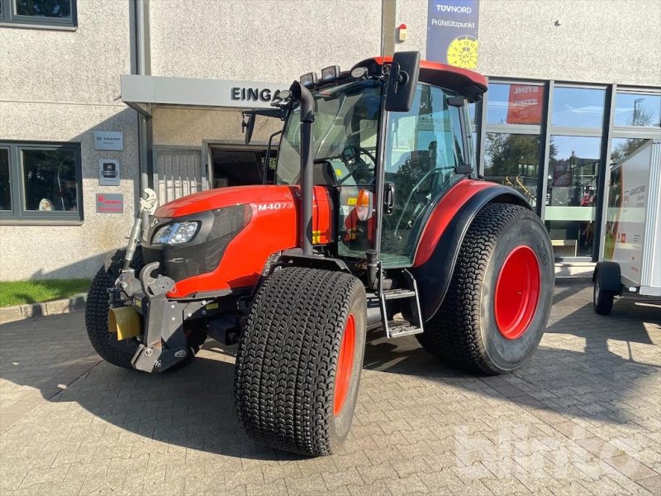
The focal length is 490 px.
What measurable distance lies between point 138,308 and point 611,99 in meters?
9.22

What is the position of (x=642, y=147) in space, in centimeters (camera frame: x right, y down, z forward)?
(360, -116, 561)

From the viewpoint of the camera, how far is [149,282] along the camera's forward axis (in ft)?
8.95

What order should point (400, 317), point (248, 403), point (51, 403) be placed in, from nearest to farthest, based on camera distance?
1. point (248, 403)
2. point (51, 403)
3. point (400, 317)

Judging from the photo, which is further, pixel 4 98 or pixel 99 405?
pixel 4 98

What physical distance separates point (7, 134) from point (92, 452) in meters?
6.73

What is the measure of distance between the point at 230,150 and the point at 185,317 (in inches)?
237

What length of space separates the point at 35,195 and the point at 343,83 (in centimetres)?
658

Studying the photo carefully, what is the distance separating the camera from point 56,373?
425cm

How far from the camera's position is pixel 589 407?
343 centimetres

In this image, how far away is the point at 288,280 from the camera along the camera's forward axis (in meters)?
2.74

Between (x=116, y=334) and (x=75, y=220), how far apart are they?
18.4 feet

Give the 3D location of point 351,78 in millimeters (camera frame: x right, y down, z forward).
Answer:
(153, -1234, 3537)

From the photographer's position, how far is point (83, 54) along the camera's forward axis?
7691 millimetres

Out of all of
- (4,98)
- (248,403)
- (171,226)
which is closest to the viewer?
(248,403)

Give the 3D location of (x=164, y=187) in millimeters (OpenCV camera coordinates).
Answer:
(-2780, -1014, 8125)

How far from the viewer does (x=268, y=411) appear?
2516 millimetres

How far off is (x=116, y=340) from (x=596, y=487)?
2.99 metres

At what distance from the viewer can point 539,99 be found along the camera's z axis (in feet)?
29.0

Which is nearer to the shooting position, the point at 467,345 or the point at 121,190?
the point at 467,345

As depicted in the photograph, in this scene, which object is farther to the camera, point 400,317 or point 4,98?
point 4,98

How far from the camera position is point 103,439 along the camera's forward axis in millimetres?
3021

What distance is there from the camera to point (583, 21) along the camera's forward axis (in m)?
8.59
